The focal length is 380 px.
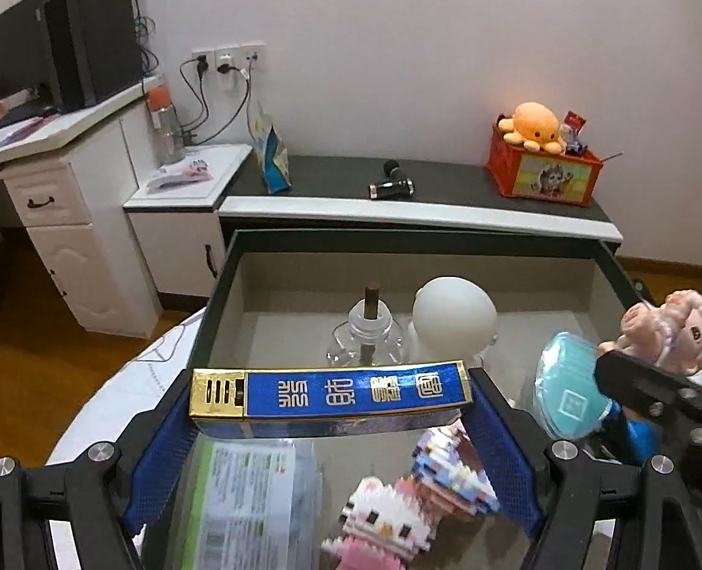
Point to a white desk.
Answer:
(50, 163)

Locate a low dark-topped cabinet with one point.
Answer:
(430, 182)

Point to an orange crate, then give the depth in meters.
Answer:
[544,170], 0.961 meters

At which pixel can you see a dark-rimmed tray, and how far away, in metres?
(233, 262), 0.234 metres

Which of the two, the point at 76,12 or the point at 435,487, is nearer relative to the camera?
the point at 435,487

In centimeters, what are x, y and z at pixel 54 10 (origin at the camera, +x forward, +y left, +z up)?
(55.0, 76.4, 71.7)

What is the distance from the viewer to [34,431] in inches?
31.50

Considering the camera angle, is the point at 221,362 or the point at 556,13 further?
the point at 556,13

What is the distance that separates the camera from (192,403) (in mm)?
90

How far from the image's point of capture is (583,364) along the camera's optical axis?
0.189 m

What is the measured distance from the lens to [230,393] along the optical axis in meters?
0.094

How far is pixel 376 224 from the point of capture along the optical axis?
0.929 meters

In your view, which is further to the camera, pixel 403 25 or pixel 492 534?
pixel 403 25

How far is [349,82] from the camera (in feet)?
3.418

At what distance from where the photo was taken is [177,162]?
1081mm

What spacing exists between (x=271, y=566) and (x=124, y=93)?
115.7 cm

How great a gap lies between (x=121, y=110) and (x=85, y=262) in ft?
1.491

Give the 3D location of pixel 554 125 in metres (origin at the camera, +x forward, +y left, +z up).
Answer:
(0.884, -0.579, 0.438)

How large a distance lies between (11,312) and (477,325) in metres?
1.807

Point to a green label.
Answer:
[240, 525]

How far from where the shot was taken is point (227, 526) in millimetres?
130

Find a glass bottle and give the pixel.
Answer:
(369,329)

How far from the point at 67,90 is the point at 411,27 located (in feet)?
3.307
